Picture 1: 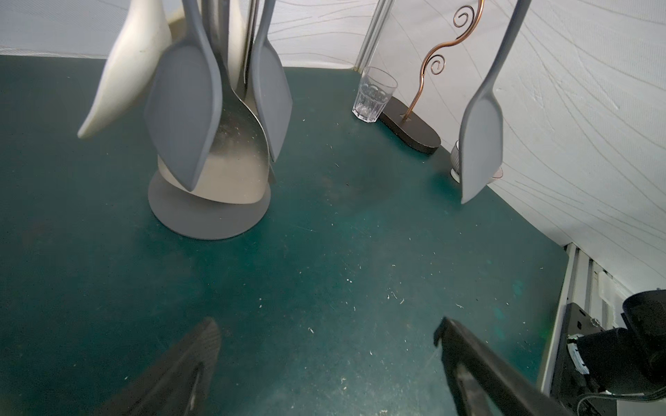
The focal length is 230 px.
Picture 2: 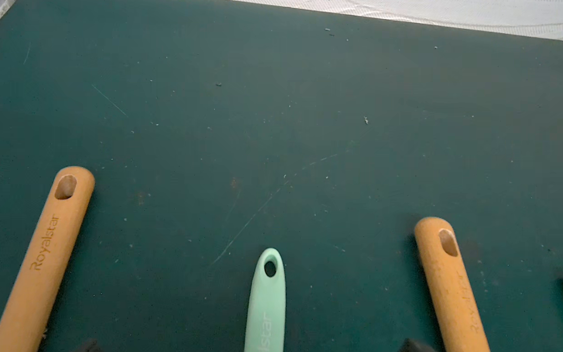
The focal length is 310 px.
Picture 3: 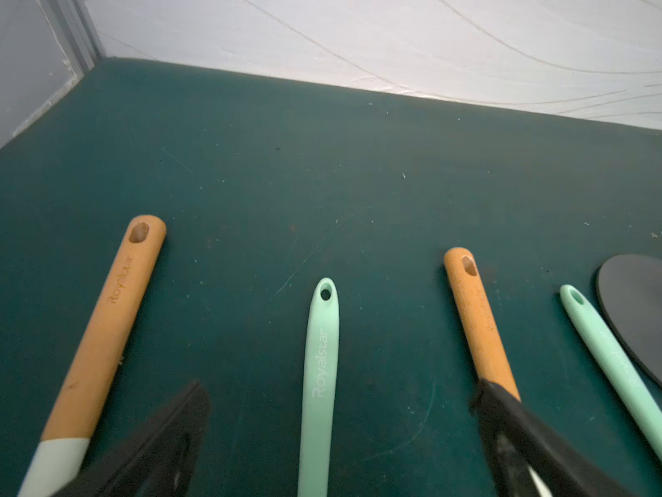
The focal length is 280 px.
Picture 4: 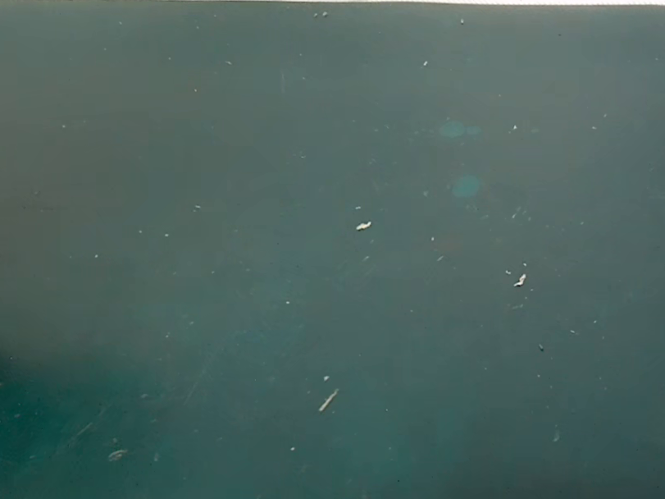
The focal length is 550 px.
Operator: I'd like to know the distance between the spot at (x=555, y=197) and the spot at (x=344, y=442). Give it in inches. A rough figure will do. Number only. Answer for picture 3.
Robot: 12
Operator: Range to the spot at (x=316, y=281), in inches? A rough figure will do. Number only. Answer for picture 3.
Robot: 8
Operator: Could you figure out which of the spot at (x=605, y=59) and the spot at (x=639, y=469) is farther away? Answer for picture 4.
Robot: spot at (x=605, y=59)
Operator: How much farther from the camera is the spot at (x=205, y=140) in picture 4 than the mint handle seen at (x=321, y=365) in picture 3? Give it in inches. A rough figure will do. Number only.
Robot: 7
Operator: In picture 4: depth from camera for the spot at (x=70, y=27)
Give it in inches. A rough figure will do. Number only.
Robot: 19
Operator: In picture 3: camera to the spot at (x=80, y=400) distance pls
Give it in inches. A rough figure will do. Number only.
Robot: 5
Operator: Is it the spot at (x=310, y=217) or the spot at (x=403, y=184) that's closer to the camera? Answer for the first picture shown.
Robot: spot at (x=310, y=217)
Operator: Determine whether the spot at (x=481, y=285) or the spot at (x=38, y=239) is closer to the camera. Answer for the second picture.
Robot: spot at (x=38, y=239)
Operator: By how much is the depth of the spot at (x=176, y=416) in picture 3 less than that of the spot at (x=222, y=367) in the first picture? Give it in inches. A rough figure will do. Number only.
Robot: 4
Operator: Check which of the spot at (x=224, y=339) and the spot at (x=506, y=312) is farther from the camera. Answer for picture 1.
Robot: spot at (x=506, y=312)
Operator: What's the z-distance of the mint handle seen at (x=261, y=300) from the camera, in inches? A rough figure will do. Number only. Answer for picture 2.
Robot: 6
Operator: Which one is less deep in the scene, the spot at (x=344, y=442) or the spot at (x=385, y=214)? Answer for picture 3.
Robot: spot at (x=344, y=442)
